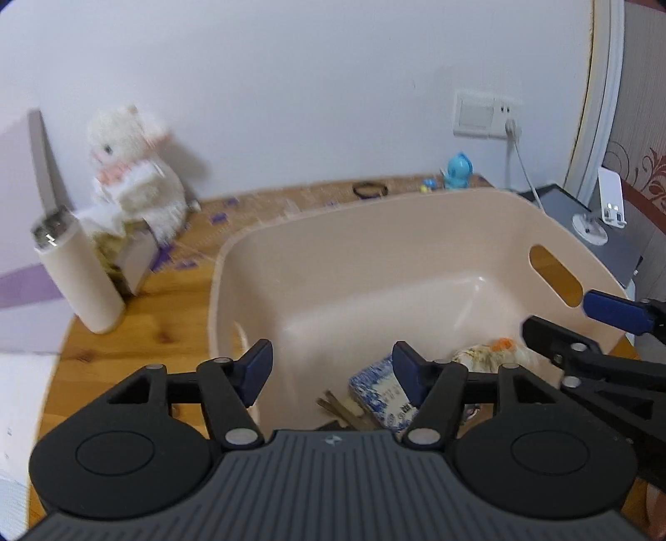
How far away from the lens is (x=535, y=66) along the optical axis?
1.417ft

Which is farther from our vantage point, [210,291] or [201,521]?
[210,291]

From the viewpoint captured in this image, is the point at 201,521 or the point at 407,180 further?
the point at 407,180

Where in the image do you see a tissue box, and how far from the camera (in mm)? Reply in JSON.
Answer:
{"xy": [128, 254], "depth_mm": 339}

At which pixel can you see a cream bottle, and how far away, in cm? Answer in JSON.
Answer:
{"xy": [77, 283], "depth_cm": 25.3}

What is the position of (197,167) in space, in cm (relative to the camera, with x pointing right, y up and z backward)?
(-23.9, 18.4, -48.8)

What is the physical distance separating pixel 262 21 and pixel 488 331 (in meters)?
0.517

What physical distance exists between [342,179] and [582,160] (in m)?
0.647

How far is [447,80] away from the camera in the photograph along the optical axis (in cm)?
45.4

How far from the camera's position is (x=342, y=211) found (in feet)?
0.840

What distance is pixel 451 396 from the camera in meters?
0.077

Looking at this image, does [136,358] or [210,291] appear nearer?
[136,358]

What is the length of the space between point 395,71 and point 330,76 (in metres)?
0.111

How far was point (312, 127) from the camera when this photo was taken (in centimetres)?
48.3

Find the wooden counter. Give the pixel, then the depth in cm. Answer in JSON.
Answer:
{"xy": [166, 328], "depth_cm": 31.1}

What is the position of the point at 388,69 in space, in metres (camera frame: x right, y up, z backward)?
(0.089, 0.336, -0.431)

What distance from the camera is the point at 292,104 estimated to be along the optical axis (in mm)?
450

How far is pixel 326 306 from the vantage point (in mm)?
315

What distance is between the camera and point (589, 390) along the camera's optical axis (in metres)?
0.076

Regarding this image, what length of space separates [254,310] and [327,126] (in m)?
0.362

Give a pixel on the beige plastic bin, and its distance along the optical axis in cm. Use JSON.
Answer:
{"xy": [416, 232], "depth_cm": 29.2}
